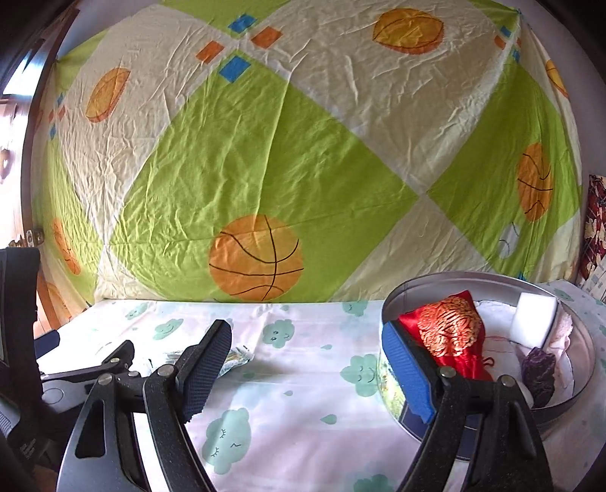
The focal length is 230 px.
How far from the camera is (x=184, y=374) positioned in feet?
0.232

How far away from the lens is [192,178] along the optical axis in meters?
0.291

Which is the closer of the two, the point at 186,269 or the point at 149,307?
the point at 186,269

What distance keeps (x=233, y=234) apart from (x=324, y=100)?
8.90 inches

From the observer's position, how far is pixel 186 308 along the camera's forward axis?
381 millimetres

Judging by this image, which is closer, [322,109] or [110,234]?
[322,109]

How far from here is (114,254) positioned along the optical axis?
1.131 feet

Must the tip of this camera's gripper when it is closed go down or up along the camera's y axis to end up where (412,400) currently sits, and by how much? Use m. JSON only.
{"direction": "down", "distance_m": 0.018}

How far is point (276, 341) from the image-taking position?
292mm

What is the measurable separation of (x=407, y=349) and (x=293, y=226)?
0.822 feet

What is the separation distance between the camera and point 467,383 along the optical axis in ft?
0.198

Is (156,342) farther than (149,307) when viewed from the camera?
No

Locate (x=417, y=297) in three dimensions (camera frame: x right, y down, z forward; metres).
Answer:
(0.157, 0.052, 0.298)

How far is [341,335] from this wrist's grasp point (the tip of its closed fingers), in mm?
184

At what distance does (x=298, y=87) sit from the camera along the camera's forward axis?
248 mm

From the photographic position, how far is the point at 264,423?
16.8 cm

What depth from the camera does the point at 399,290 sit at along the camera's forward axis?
0.897ft

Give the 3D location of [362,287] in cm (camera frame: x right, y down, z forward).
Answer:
(9.3, 4.4, 37.3)

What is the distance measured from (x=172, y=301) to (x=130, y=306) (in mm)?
116

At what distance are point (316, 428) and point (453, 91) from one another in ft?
1.539

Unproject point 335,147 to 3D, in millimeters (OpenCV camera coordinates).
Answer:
(38, -145, 273)

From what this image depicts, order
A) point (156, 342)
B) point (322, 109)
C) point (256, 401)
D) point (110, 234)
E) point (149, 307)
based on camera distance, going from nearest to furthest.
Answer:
1. point (256, 401)
2. point (322, 109)
3. point (156, 342)
4. point (110, 234)
5. point (149, 307)

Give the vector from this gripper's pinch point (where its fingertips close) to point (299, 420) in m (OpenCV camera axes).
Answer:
(-0.007, 0.106, 0.042)

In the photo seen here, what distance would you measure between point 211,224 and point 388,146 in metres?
0.269

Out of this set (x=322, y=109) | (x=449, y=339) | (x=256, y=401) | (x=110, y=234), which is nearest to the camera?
(x=449, y=339)

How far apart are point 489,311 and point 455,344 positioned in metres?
0.198

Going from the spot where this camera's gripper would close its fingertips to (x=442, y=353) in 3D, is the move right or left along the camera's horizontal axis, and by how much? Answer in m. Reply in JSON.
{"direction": "right", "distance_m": 0.111}
